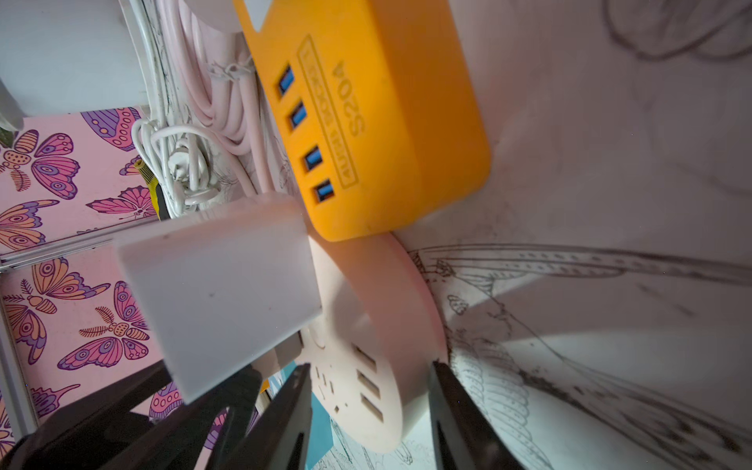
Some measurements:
Work out how the tool tip must move in its own frame to touch the white charger at (223, 292).
1: 4 cm left; 4 cm down; 0 cm back
2: 4 cm left; 4 cm up; 0 cm back
3: 4 cm right; 4 cm up; 0 cm back
4: 4 cm right; 4 cm down; 0 cm back
2
